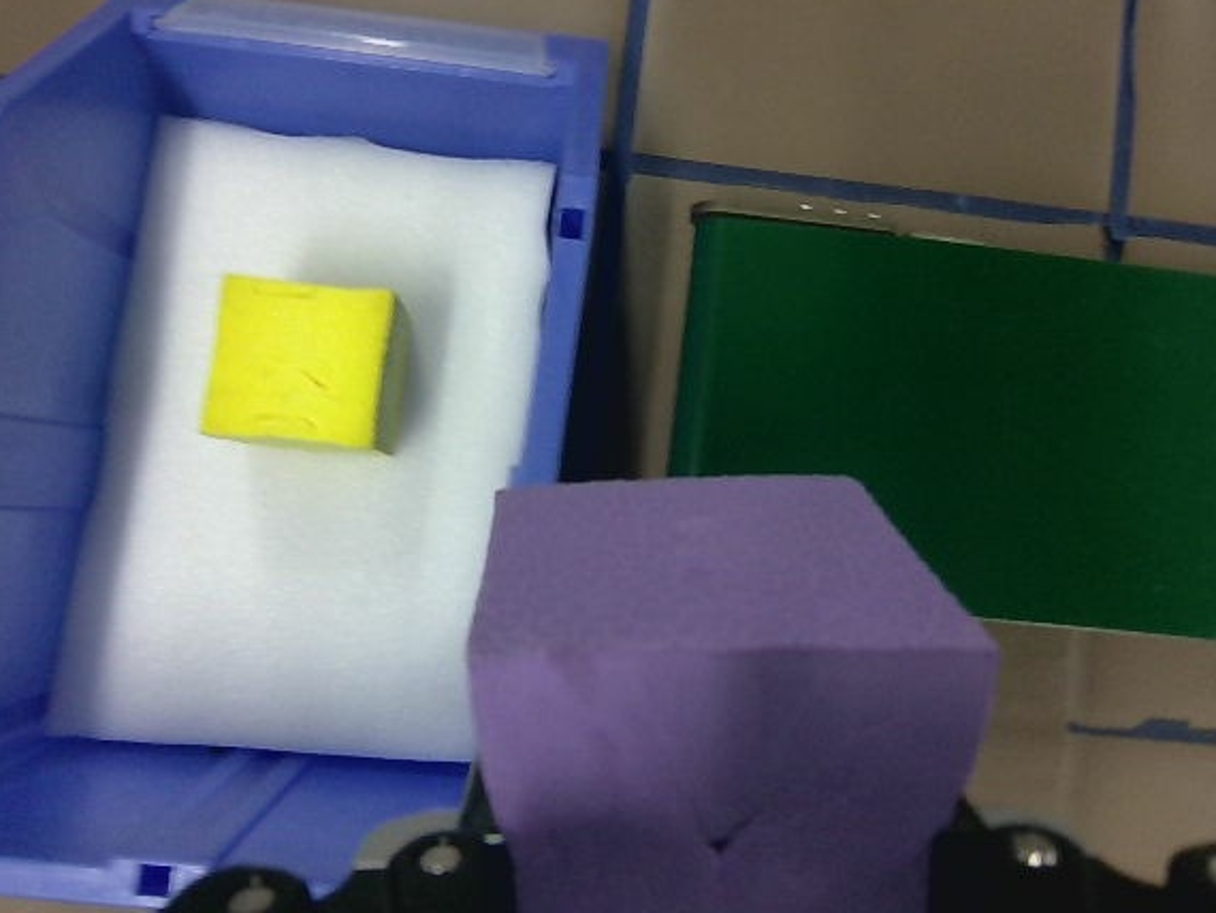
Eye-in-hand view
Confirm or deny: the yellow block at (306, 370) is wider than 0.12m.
nope
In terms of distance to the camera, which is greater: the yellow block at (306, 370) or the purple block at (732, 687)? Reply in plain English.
The yellow block, I'd say.
